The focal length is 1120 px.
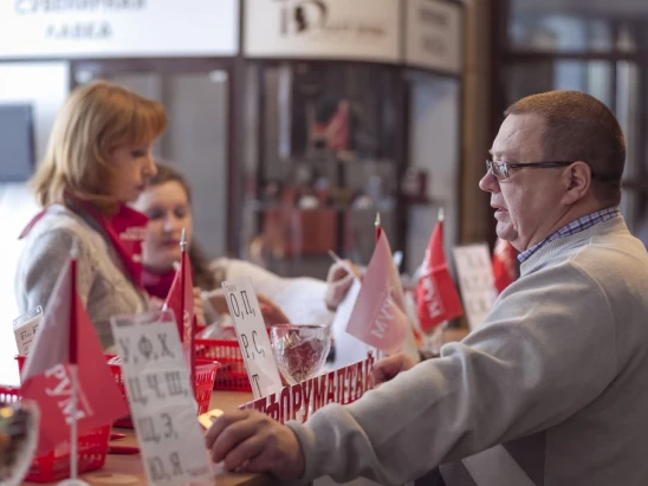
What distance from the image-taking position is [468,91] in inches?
267

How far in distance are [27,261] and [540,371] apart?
1.44 m

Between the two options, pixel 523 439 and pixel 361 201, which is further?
pixel 361 201

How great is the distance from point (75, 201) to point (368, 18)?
10.7 feet

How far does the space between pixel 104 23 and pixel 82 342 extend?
455 centimetres

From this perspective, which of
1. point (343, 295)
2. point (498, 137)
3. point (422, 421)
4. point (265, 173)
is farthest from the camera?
point (265, 173)

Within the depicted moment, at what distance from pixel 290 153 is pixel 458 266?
263 cm

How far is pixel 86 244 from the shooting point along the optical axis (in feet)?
9.04

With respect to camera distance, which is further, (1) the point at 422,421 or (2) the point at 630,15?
(2) the point at 630,15

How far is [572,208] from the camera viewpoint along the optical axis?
6.42 ft

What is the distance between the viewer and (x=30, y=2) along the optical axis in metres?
5.91

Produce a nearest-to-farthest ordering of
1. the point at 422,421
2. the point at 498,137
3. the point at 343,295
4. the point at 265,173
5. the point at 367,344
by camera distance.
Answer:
the point at 422,421 → the point at 498,137 → the point at 367,344 → the point at 343,295 → the point at 265,173

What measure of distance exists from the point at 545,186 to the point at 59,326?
2.90 feet

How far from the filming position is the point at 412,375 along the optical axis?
1.72 m

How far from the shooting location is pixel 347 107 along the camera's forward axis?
5.98 metres

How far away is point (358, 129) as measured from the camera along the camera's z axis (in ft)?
19.8

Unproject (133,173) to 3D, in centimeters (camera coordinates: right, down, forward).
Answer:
(-51, -19, 300)

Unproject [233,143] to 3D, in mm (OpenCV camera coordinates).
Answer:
(-476, -522, 5871)

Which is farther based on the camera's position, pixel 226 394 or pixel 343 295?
pixel 343 295

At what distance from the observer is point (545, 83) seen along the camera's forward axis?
673 centimetres

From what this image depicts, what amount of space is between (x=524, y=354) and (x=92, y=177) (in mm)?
1546

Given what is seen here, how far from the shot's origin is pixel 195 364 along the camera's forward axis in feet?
6.42

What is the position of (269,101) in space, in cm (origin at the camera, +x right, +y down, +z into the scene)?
(-29, -74, 585)
